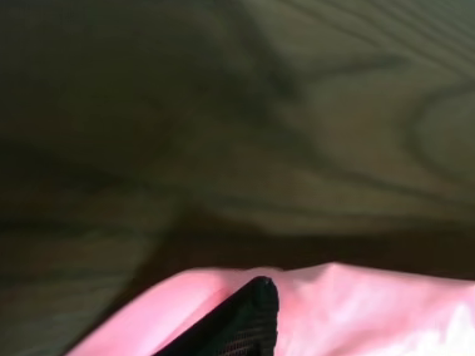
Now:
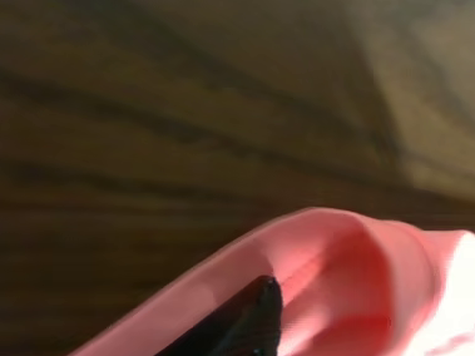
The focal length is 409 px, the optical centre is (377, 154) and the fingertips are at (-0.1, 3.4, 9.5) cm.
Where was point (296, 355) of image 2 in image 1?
out of view
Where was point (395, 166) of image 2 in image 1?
[269, 222]
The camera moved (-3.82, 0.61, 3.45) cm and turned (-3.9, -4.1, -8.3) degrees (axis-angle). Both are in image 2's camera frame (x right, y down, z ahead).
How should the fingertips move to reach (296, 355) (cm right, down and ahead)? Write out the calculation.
Same point in image 1: out of view, so can't triangulate
Estimated depth ~ 10.0 cm
Right of the camera = (x - centre x) * depth / focal length = (296 - 377) * 10.0 / 409 = -2.0 cm
Down from the camera = (y - centre y) * depth / focal length = (355 - 154) * 10.0 / 409 = 4.9 cm
Offset = (right, down, depth) - fingertips = (-2.0, 4.9, 10.0) - (-0.1, 3.4, 9.5) = (-1.9, 1.5, 0.5) cm
Between the fingers? maybe
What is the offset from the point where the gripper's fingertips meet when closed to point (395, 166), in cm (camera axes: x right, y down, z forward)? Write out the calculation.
Same point in image 1: (269, 222)
Lens distortion: small
Corrected for the turn = (269, 222) rotated by (3.9, 4.1, 8.3) degrees = (294, 179)
Parallax in x = 294 - 395 = -101 px
Pixels from centre = 294 - 377 = -83 px
Depth = (focal length * move right - pixels from centre * move ahead) / parallax = (409 * (-3.82) - (-83) * 3.45) / (-101) = (-1562.38 - (-286.35)) / (-101) = -1276.03 / (-101) = 12.6 cm
Right of the camera = (x - centre x) * depth / focal length = (395 - 377) * 12.6 / 409 = 0.6 cm
Down from the camera = (y - centre y) * depth / focal length = (166 - 154) * 12.6 / 409 = 0.4 cm
Offset = (right, down, depth) - fingertips = (0.6, 0.4, 12.6) - (-0.1, 3.4, 9.5) = (0.7, -3.0, 3.1) cm
Between the fingers? no
